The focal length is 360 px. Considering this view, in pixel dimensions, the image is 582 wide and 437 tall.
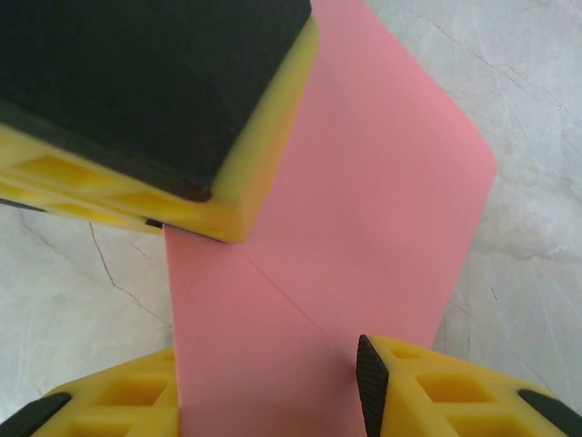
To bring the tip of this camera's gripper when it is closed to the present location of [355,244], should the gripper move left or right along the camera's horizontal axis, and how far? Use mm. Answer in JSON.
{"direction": "right", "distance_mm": 19}

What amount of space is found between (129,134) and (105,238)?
0.303 feet

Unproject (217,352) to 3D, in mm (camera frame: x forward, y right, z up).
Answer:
(73, -14, -27)

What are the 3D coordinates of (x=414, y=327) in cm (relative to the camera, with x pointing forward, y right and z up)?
(11.3, 4.1, -3.4)

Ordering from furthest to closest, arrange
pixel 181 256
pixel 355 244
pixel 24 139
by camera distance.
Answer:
1. pixel 355 244
2. pixel 181 256
3. pixel 24 139

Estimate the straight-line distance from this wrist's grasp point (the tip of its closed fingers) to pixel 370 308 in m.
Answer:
0.027

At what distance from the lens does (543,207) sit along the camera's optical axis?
0.146 metres

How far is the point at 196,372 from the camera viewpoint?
0.233ft

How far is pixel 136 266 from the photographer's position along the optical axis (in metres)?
0.110

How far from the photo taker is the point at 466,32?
170 millimetres

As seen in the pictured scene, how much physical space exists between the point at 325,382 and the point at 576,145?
6.27 inches

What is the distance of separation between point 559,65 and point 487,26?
0.040 metres

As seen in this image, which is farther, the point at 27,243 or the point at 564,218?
the point at 564,218

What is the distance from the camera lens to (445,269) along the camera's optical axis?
12.5 centimetres

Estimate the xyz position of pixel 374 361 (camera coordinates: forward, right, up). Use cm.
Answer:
(7.8, 1.9, -3.1)

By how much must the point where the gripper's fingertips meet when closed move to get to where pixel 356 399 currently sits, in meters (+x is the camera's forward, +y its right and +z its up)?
(0.003, 0.017, -0.013)

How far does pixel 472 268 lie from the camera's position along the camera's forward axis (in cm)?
13.1

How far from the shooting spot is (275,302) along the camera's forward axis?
0.281ft

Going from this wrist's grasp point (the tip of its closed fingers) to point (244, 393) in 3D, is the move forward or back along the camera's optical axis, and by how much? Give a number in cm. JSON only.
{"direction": "back", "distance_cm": 1.7}

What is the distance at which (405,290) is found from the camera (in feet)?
0.371

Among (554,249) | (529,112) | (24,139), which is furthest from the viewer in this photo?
(529,112)

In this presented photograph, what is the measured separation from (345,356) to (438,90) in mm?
118

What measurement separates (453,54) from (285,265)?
0.454 feet

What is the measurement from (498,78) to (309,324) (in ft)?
0.492

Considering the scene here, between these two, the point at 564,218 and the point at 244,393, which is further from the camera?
the point at 564,218

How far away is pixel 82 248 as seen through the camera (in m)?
0.108

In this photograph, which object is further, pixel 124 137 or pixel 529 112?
pixel 529 112
